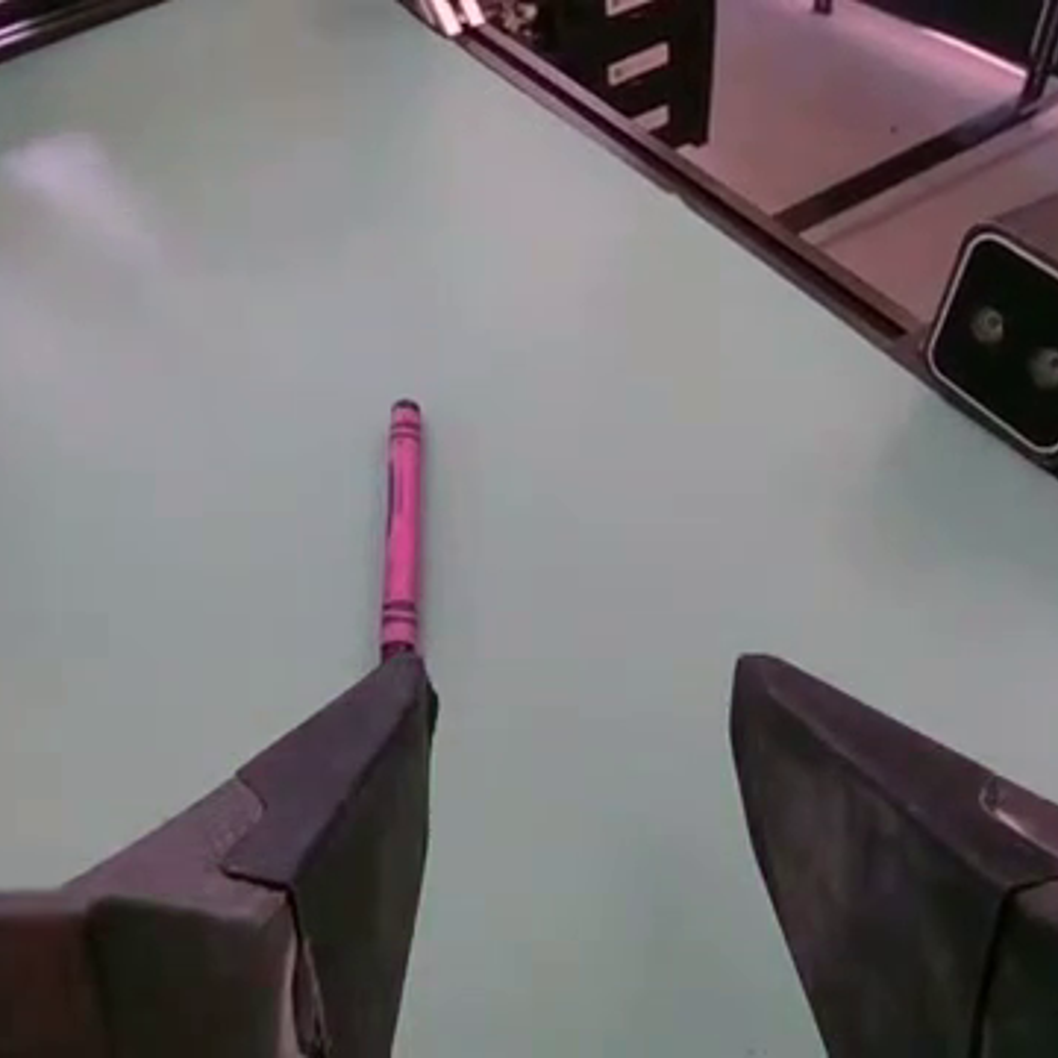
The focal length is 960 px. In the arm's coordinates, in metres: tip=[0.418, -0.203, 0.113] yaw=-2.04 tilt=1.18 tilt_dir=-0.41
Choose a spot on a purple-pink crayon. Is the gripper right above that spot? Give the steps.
Purple-pink crayon: pixel (404, 436)
Where the gripper would land: (623, 1017)
Error right in the picture ≈ -0.045 m
Error up in the picture ≈ 0.141 m
Picture right, in the arm's axes = (cos(yaw), sin(yaw)) = (cos(-2.04), sin(-2.04)) = (-0.452, -0.892)
Picture up, in the arm's axes = (-sin(yaw), cos(yaw)) = (0.892, -0.452)
Move = error right · picture right + error up · picture up = -0.045 · (-0.452, -0.892) + 0.141 · (0.892, -0.452) = (0.146, -0.024) m
Goal = tip + move = (0.418, -0.203) + (0.146, -0.024) = (0.564, -0.227) m
Length of the move = √(0.146² + (-0.024)²) = 0.148 m
Lined up (within 0.02 m)? 0.148 ≥ 0.02, so no
